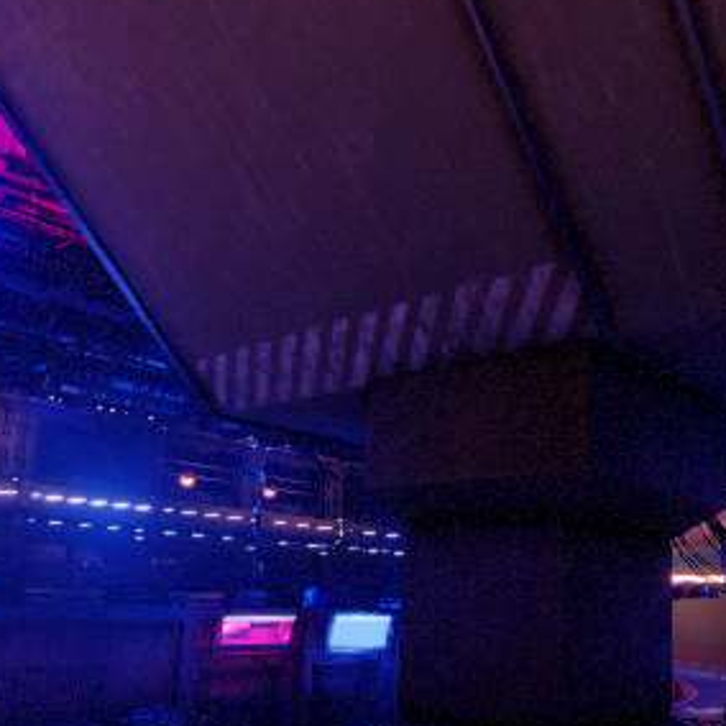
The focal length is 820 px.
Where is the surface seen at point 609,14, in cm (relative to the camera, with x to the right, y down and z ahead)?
(167, -229, 547)

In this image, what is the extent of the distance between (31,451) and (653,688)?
30.4 metres

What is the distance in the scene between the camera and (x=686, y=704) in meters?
41.3

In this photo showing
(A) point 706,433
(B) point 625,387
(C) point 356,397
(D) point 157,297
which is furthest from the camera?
(D) point 157,297

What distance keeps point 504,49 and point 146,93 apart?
12.7ft

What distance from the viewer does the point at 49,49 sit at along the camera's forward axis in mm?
9048

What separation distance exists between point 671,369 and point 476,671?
133 inches

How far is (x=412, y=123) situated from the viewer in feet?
22.5

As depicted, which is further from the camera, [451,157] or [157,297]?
[157,297]

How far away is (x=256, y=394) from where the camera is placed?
1017 cm

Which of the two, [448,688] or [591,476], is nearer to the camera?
[591,476]

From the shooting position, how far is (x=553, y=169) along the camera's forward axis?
6283mm

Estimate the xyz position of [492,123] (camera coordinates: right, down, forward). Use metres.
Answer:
(1.04, -1.80, 6.42)

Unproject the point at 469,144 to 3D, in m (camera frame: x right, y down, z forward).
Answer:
(0.89, -1.69, 6.64)

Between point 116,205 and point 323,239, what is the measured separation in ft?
9.10

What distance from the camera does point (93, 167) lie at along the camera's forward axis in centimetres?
964

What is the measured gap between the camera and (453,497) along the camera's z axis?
25.3ft

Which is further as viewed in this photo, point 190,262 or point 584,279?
point 190,262

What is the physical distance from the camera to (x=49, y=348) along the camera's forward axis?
919 inches

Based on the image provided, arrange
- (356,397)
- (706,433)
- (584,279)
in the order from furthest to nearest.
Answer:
1. (356,397)
2. (706,433)
3. (584,279)

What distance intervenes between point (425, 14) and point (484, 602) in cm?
495

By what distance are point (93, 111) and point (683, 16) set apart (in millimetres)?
6084

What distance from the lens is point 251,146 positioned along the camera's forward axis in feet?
26.6
